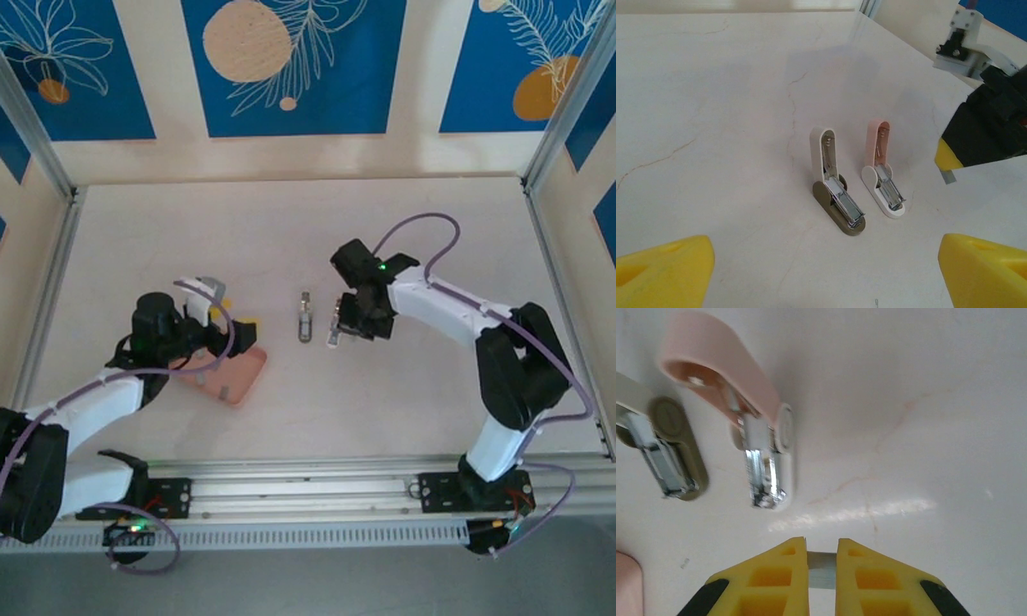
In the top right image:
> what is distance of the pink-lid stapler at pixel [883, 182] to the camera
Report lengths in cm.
Looks like 28.9cm.
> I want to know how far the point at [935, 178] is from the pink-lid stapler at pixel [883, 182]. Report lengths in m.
That's roughly 0.107m.
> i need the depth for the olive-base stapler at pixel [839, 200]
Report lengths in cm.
It's 25.2cm away.
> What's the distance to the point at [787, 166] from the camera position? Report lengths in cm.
It's roughly 28.5cm from the lens.
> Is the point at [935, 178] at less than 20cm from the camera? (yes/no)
no
